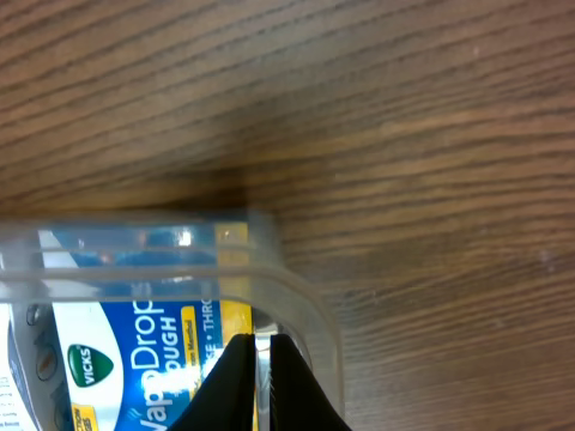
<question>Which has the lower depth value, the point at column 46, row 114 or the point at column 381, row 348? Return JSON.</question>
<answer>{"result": "point at column 46, row 114"}</answer>
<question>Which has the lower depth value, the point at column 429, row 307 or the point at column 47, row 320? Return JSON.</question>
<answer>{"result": "point at column 47, row 320"}</answer>
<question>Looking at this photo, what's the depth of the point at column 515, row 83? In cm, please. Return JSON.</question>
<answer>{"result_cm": 16.7}</answer>
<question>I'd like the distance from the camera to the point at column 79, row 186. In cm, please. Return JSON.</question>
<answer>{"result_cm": 16.9}</answer>
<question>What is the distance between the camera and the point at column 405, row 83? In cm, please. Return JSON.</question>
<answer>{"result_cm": 16.5}</answer>
